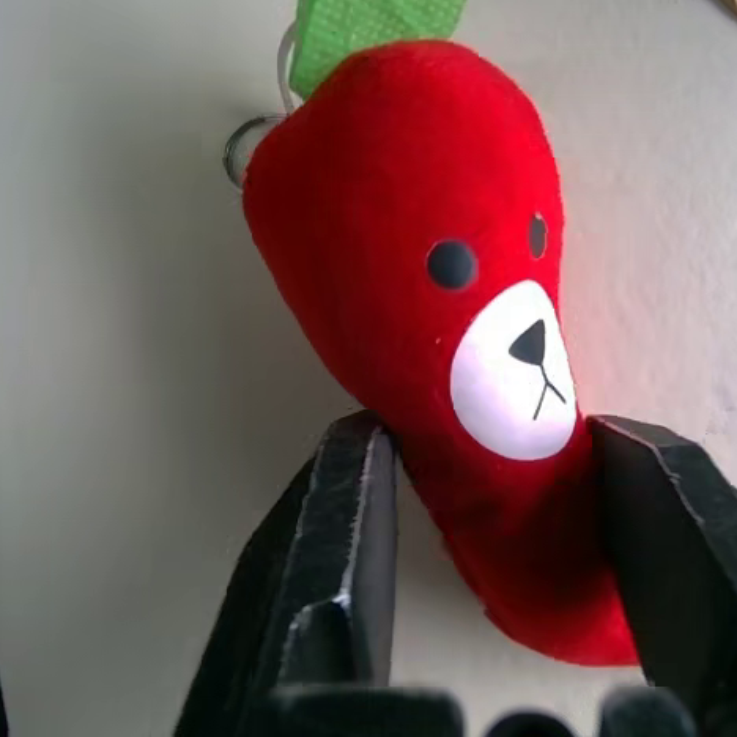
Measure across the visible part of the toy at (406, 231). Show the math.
Actual span ≈ 7.6 cm
Edge pixels: (377, 47), (462, 573)
Span in the image = √((462 − 377)² + (573 − 47)²) = 533 px
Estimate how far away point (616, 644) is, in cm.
9.3
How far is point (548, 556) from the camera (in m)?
0.086
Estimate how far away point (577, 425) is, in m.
0.088
